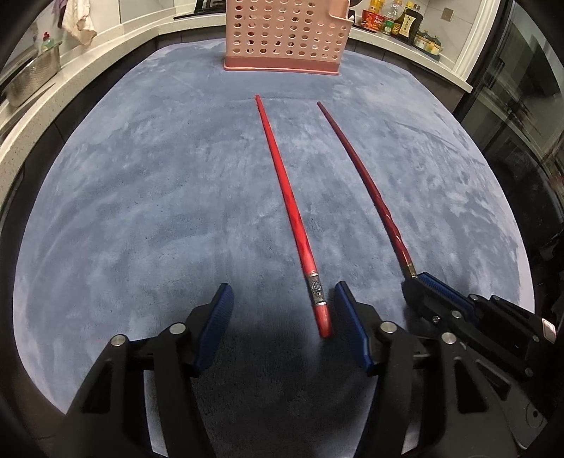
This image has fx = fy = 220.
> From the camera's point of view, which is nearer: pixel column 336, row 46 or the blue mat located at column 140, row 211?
the blue mat located at column 140, row 211
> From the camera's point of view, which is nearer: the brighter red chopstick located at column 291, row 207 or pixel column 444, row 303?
pixel column 444, row 303
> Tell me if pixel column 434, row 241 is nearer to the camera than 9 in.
yes
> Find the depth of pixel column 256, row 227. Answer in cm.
roughly 14 cm
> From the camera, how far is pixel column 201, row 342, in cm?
roughly 7 cm
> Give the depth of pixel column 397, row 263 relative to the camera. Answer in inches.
roughly 6 in
